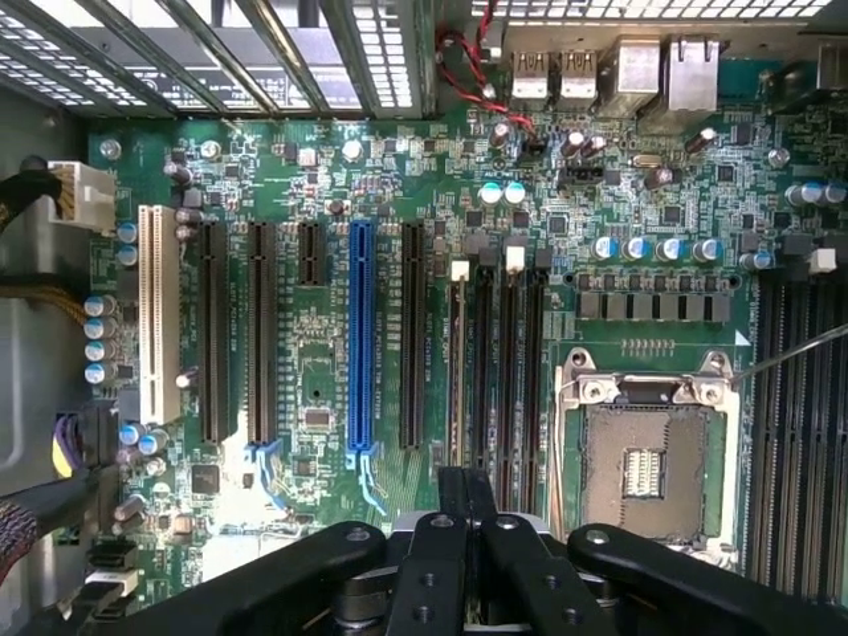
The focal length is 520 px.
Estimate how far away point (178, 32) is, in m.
0.15
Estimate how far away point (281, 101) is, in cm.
21.1
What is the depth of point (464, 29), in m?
0.17
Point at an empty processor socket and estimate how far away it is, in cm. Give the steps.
Pixel: (644, 475)
Endpoints: (586, 470), (704, 474)
Apparent size = sqrt((704 - 586)^2 + (474 - 470)^2) = 118 px
True size: about 4.8 cm
Depth = focal length * true size / apparent size = 520 * 4.8 / 118 = 21.2 cm
